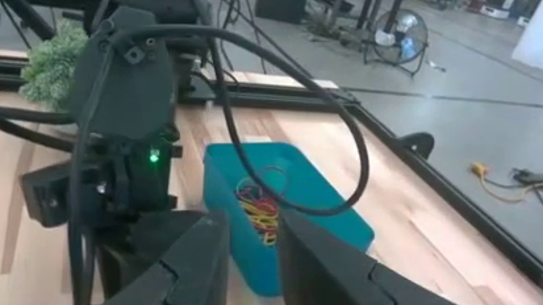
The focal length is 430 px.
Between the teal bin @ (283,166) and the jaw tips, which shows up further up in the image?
the teal bin @ (283,166)

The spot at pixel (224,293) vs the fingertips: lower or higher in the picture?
lower

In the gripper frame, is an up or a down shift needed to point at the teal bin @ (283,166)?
down

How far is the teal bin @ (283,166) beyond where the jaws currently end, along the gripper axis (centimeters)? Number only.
41.4

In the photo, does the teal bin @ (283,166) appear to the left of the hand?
nope

